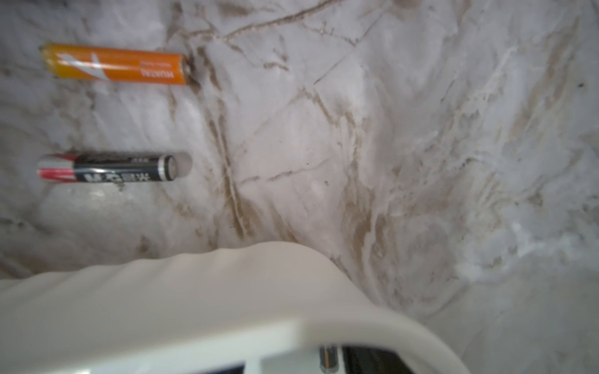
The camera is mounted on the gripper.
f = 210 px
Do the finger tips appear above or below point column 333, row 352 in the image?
above

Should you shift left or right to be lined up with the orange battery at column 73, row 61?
left

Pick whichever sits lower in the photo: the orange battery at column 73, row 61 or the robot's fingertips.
the robot's fingertips

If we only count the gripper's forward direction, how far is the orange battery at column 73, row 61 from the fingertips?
19 mm

